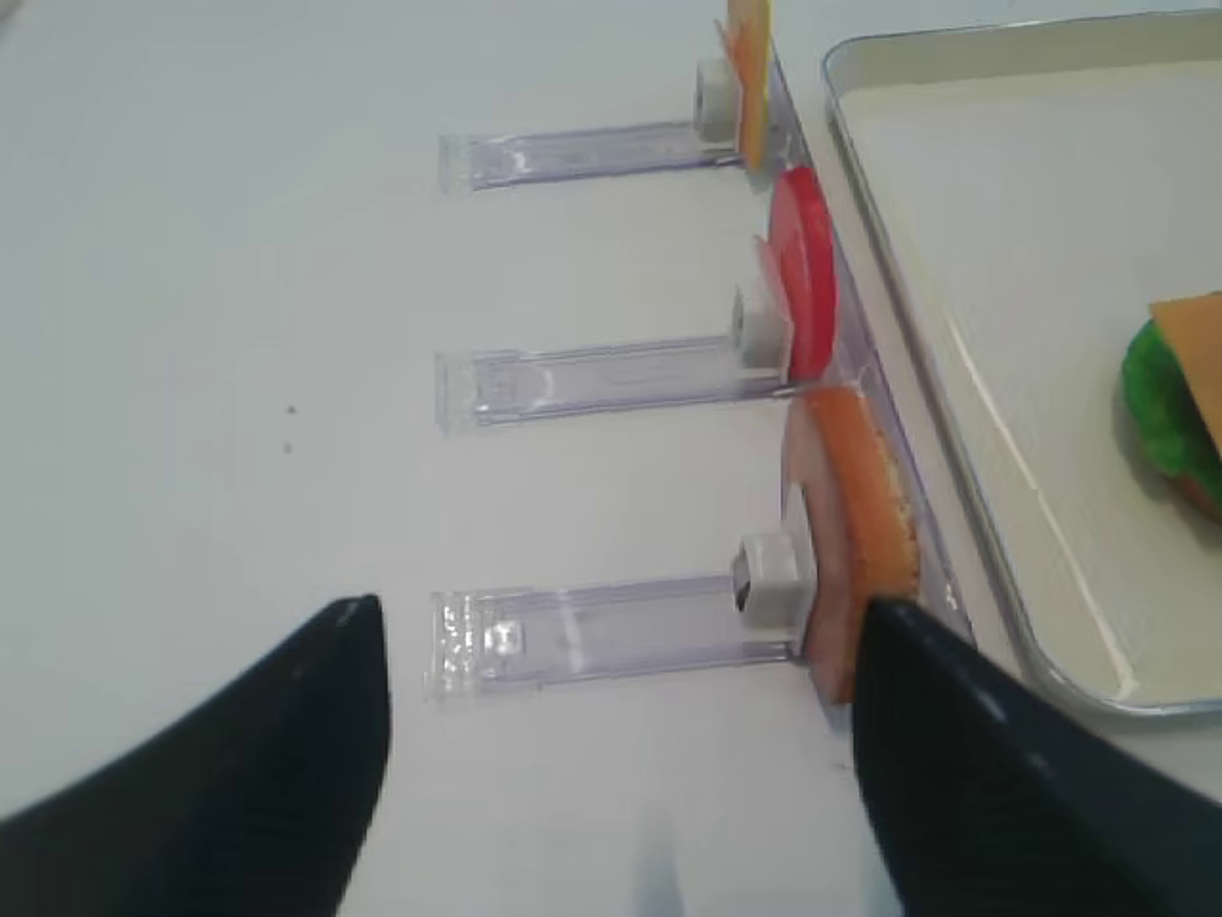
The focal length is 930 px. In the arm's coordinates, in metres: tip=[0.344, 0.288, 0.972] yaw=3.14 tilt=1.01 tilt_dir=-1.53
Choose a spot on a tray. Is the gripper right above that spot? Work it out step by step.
Tray: at (1037, 163)
Going straight down, the gripper lands at: (665, 904)
Gap right in the image ~ 0.199 m
Gap up in the image ~ 0.326 m
Image right, in the arm's axes = (cos(yaw), sin(yaw)) = (cos(3.14), sin(3.14)) = (-1.000, 0.002)
Image up, in the arm's axes = (-sin(yaw), cos(yaw)) = (-0.002, -1.000)
Move = gap right * image right + gap up * image up = 0.199 * (-1.000, 0.002) + 0.326 * (-0.002, -1.000) = (-0.200, -0.326) m
Target = tip + move = (0.344, 0.288) + (-0.200, -0.326) = (0.144, -0.038) m
Distance to move = sqrt((-0.200)**2 + (-0.326)**2) = 0.382 m
Lined up (within 0.02 m)? 0.382 >= 0.02, so no
